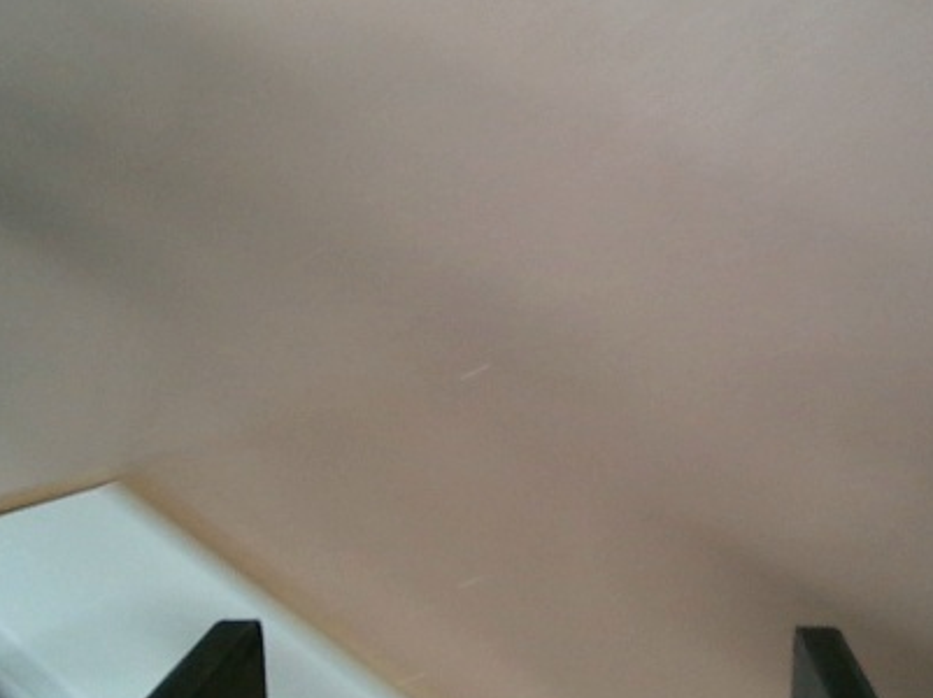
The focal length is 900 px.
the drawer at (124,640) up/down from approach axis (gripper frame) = Down: 9 cm.
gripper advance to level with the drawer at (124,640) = 19 cm.
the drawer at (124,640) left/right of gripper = Left.
